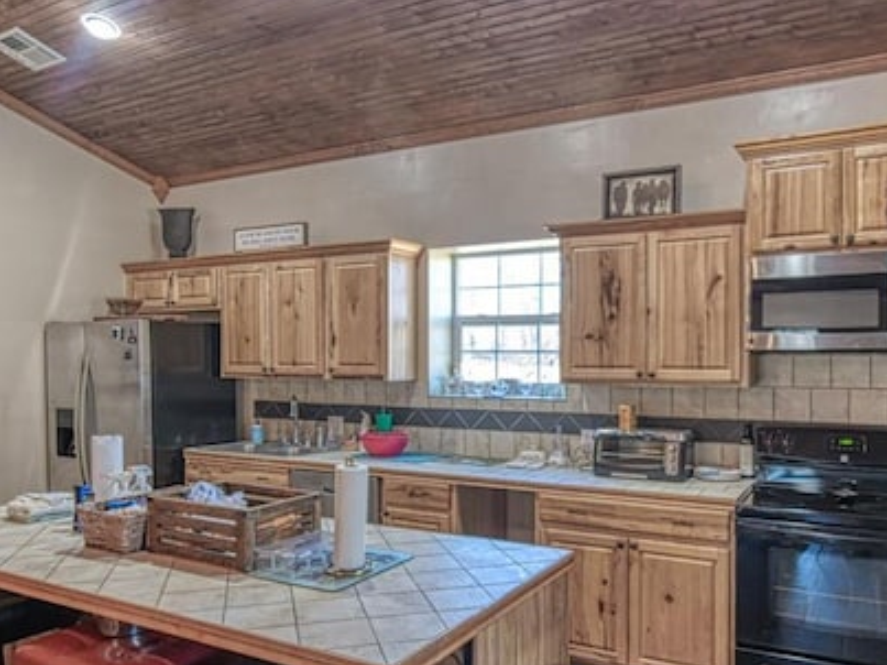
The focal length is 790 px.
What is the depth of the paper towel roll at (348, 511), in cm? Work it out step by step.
Edge pixels: (353, 462), (349, 572)
Real size: about 29.3 cm
Size in the image = sqrt((353 - 349)^2 + (572 - 462)^2) = 110 px
Depth = focal length * real size / size in the image = 790 * 29.3 / 110 = 210.4 cm
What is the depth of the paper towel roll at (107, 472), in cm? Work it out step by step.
Edge pixels: (106, 434), (107, 500)
Real size: about 21.6 cm
Size in the image = sqrt((107 - 106)^2 + (500 - 434)^2) = 66 px
Depth = focal length * real size / size in the image = 790 * 21.6 / 66 = 258.5 cm
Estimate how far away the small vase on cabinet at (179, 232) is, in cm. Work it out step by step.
Edge pixels: (176, 206), (176, 258)
Real size: about 37.2 cm
Size in the image = 258 - 206 = 52 px
Depth = focal length * real size / size in the image = 790 * 37.2 / 52 = 565.2 cm
